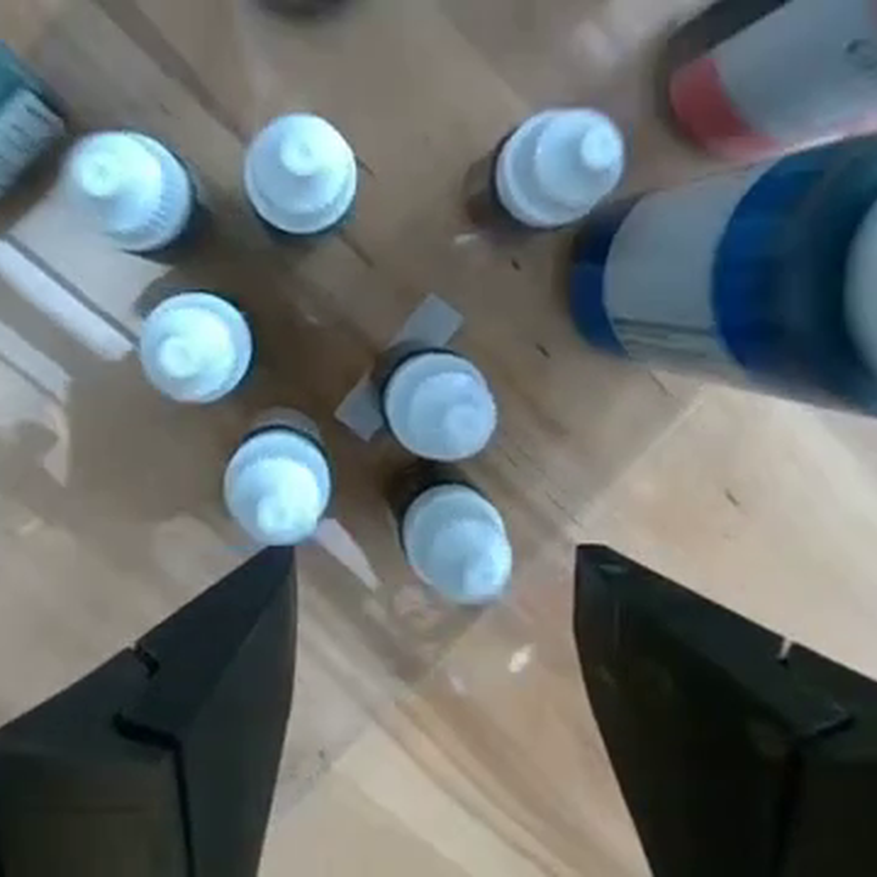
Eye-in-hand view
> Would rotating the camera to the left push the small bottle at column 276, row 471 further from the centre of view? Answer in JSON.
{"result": "no"}
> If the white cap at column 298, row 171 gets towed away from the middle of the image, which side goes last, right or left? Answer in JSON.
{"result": "right"}
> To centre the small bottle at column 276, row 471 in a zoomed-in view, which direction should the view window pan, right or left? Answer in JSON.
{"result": "left"}
